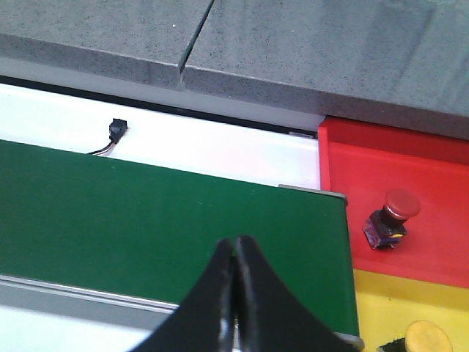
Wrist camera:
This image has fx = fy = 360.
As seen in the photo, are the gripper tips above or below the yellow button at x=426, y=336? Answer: above
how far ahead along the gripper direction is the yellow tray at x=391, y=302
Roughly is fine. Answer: 22 cm
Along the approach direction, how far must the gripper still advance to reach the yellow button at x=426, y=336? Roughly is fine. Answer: 13 cm
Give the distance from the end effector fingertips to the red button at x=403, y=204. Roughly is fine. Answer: 33 cm
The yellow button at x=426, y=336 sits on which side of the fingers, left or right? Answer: right
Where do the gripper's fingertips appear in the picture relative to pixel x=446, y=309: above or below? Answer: above
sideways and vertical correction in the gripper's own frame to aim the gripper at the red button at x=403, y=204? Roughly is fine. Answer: right: 18 cm, down: 11 cm
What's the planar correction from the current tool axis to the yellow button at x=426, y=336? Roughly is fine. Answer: right: 15 cm, down: 16 cm
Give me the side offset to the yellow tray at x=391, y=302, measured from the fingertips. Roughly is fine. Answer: right: 17 cm
